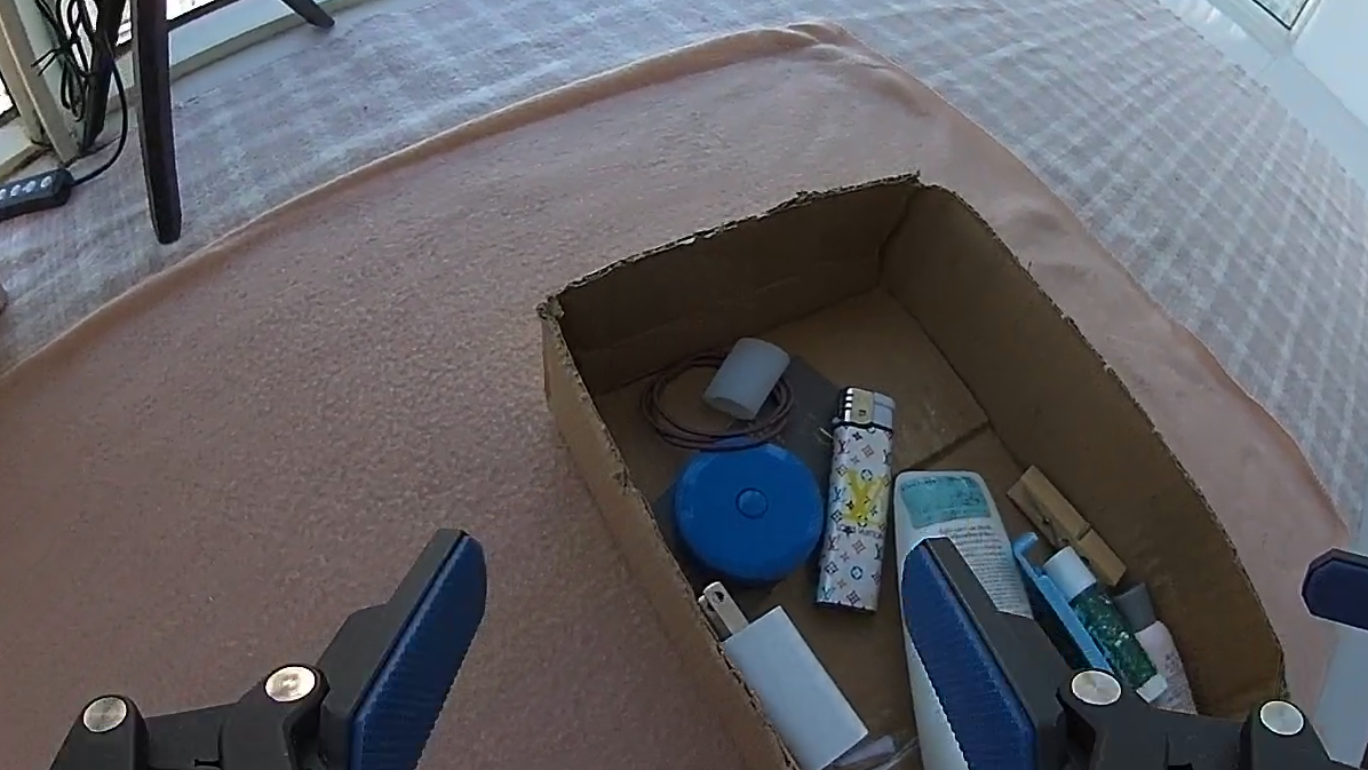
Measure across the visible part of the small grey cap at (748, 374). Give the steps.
Actual size ≈ 3.3 cm
Endpoints: (725, 414), (768, 342)
Apparent size = √((768 - 725)² + (414 - 342)²) = 84 px
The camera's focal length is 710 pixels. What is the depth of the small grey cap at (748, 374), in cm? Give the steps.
Depth = focal length × actual size / apparent size = 710 × 3.3 / 84 = 27.9 cm
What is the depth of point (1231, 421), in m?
0.323
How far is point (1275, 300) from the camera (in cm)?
40.8
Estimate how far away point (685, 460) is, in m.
0.259
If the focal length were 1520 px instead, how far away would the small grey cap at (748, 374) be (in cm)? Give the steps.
Depth = focal length × actual size / apparent size = 1520 × 3.3 / 84 = 59.7 cm
